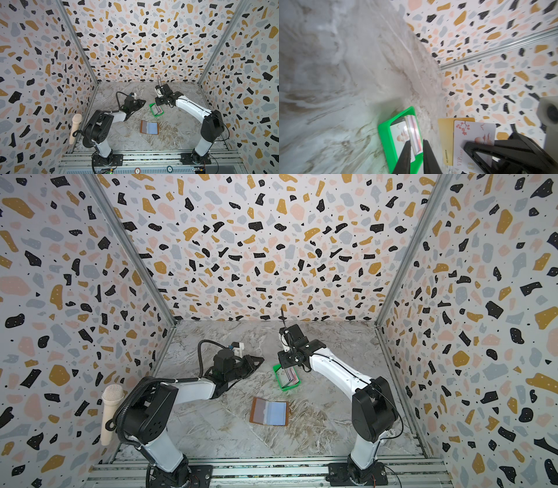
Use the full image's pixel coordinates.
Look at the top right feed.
gripper axis vs the gold card near <446, 135>: inside 32 mm?
1: No 2: Yes
1
How far are the pincers' tips from the white VIP card near <474, 135>?
1: 12 mm 2: 48 mm 3: 24 mm 4: 98 mm
4
How far forward is the gold card near <446, 135>, measured from the fingertips along where the gripper points?
1: 125 mm 2: 79 mm 3: 50 mm 4: 32 mm
3
